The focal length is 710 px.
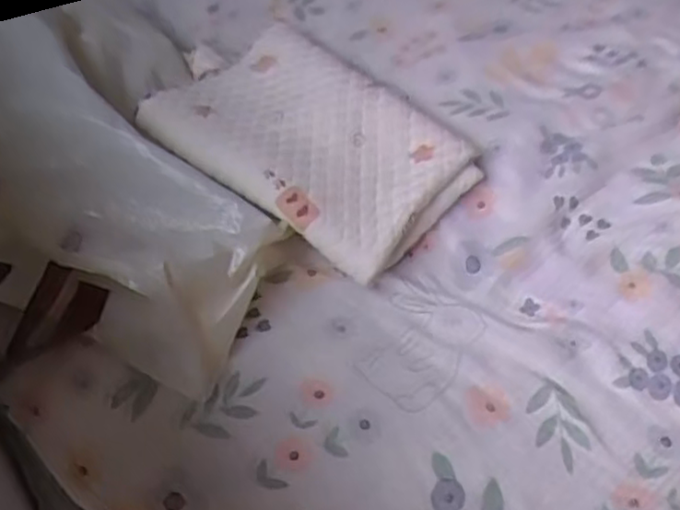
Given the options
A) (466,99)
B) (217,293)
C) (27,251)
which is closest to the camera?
(217,293)

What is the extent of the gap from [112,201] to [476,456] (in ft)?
1.205

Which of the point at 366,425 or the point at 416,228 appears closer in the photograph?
the point at 366,425

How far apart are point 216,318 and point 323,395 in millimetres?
108

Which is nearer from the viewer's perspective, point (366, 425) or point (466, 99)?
point (366, 425)

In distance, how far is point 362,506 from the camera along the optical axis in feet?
1.793

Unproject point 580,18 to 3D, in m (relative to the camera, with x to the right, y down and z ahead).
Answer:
(0.287, -0.281, 0.850)

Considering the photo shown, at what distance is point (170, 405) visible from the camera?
588 millimetres

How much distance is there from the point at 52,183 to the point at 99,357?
0.155m

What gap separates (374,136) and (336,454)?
0.310m

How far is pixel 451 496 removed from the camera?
54.8cm

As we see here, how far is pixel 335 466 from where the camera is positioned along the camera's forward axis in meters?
0.562

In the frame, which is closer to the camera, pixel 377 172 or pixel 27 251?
pixel 27 251

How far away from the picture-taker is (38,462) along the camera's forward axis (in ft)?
1.835

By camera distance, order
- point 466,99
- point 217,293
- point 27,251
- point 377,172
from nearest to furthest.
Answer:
point 217,293 < point 27,251 < point 377,172 < point 466,99

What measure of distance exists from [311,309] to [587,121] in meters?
0.370

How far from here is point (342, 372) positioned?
0.603m

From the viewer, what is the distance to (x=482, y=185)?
2.315ft

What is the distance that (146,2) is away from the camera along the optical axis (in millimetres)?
885

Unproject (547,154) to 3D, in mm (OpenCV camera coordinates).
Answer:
(215, -104, 738)

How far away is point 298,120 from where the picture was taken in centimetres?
69.8

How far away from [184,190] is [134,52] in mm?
240

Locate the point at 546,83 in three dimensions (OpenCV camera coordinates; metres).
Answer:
(0.231, -0.192, 0.797)
